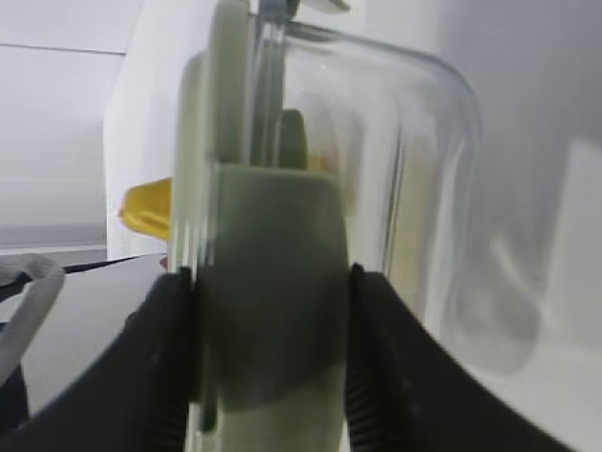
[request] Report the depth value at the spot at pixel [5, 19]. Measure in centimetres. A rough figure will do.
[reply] 65
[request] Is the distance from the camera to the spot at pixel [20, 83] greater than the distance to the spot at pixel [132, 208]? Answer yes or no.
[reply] Yes.
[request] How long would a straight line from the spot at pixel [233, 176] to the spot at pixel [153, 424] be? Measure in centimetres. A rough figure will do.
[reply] 5
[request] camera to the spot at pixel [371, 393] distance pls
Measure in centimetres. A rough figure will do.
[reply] 9
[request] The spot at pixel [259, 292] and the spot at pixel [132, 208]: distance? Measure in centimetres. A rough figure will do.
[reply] 18
